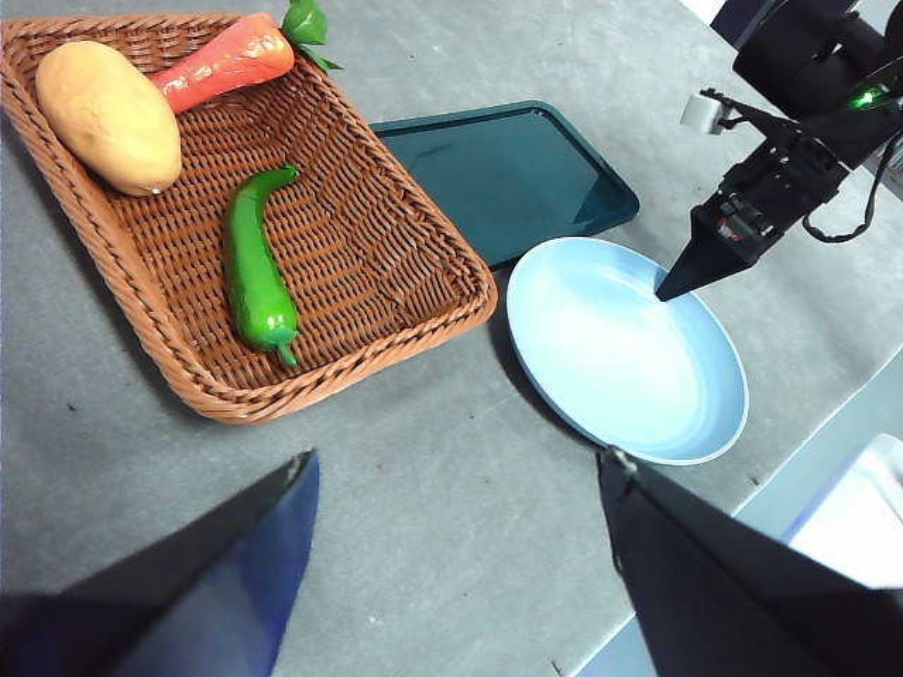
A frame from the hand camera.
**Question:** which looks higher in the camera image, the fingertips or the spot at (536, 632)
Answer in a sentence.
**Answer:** The fingertips are higher in the camera image.

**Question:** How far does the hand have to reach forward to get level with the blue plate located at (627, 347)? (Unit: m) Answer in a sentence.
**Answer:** The blue plate located at (627, 347) lies ahead of the gripper tips, along the gripper axis, by 0.359 m.

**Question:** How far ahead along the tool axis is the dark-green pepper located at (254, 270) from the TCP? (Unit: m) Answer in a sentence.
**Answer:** The along-axis distance from the fingertips to the dark-green pepper located at (254, 270) works out to 0.243 m.

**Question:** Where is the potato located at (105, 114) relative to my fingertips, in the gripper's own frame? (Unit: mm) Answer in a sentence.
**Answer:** Shift 192 mm to the left, 63 mm up and 260 mm forward.

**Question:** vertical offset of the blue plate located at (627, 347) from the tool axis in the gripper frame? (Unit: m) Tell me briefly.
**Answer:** Move 0.109 m down.

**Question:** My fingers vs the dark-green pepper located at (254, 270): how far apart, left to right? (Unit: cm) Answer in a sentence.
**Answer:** With respect to the gripper tips, the lateral displacement of the dark-green pepper located at (254, 270) is 11.7 cm to the left.

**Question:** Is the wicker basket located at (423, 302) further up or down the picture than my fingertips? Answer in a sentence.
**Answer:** The wicker basket located at (423, 302) is further up in the picture.

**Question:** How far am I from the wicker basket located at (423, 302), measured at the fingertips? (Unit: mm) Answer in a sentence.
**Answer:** The wicker basket located at (423, 302) lies roughly 293 mm from the fingertips.

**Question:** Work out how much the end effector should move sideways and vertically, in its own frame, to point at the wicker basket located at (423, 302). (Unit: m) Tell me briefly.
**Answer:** Shift 0.026 m to the left and 0.050 m down.

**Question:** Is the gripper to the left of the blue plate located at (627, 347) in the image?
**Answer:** yes

